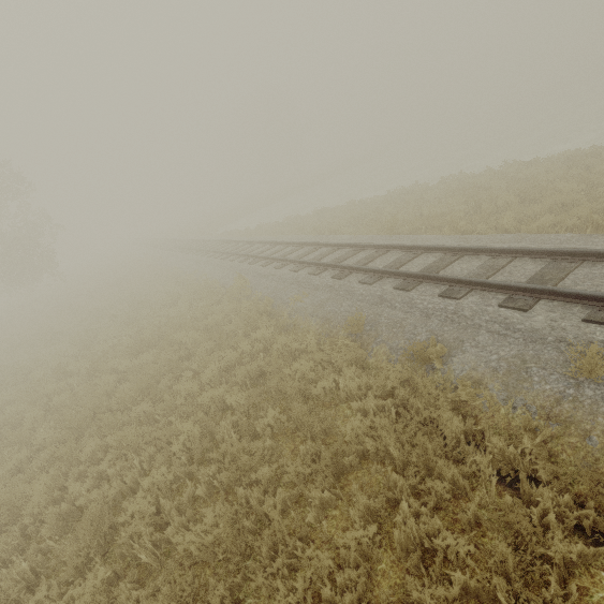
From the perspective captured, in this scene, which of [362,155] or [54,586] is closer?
[54,586]

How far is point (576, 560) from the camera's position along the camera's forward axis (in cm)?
302

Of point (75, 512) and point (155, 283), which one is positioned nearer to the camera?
point (75, 512)

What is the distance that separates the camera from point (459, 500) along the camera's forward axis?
3949mm

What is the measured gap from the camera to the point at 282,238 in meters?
18.8

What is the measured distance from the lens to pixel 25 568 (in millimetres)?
4628

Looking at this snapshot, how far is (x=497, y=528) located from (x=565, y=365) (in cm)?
243

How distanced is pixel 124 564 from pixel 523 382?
19.6ft

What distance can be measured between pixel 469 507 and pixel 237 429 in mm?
3632

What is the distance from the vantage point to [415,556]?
3.34 m

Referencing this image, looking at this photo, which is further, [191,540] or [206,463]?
[206,463]

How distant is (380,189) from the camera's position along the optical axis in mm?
29089

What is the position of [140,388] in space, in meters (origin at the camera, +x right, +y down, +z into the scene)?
(-4.22, 2.27, 8.84)

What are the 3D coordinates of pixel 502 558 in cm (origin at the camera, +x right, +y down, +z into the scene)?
(181, 232, 302)

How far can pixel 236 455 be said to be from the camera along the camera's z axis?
5.14 m

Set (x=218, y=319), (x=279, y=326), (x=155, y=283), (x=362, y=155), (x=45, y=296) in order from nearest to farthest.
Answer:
(x=279, y=326), (x=218, y=319), (x=155, y=283), (x=45, y=296), (x=362, y=155)

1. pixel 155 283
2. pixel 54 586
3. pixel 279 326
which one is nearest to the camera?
pixel 54 586

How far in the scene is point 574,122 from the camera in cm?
2822

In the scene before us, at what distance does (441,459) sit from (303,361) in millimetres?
3082
